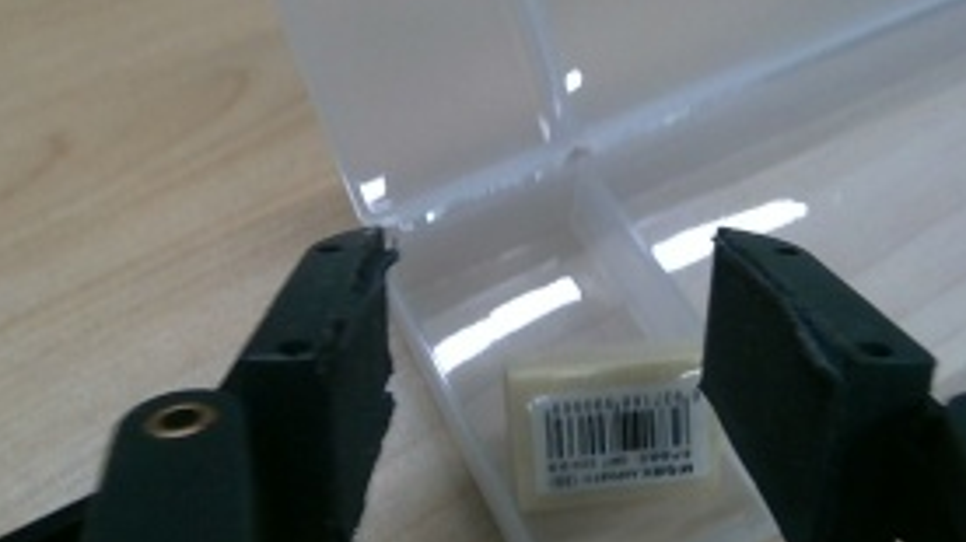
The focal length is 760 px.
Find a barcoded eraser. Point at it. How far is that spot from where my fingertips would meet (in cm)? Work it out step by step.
Where the fingertips would meet: pixel (541, 295), depth ≈ 11.4 cm
Barcoded eraser: pixel (614, 424), depth ≈ 12.2 cm
Ahead = object depth − fingertip depth = 12.2 − 11.4 = 0.8 cm
Right of the fingertips ≈ 1.3 cm
Down from the fingertips ≈ 2.1 cm
Total distance = √(ahead² + right² + down²) = √(0.8² + 1.3² + 2.1²) = 2.6 cm
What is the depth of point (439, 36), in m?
0.133
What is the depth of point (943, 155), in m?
0.168
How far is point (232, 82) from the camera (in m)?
0.179
